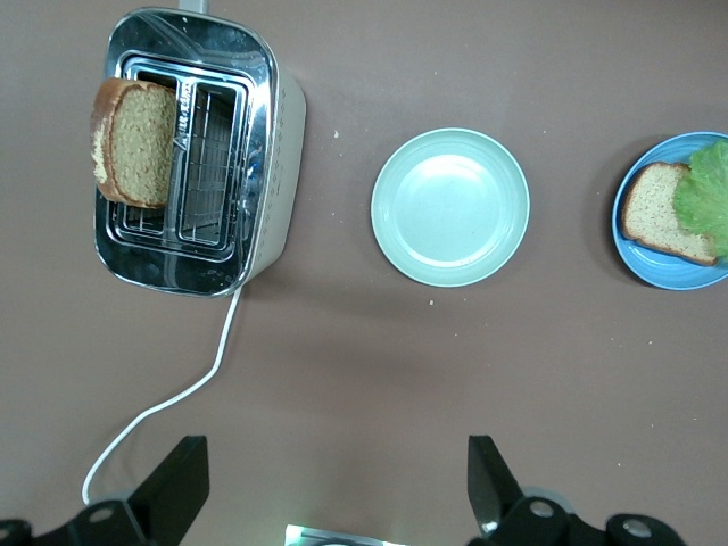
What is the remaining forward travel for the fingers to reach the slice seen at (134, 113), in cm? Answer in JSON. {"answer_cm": 21.3}
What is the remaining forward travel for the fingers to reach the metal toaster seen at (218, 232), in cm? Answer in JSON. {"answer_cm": 28.3}
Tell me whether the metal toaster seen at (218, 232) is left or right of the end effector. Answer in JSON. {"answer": "left"}
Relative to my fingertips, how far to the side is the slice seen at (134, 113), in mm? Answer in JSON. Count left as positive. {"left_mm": 183}
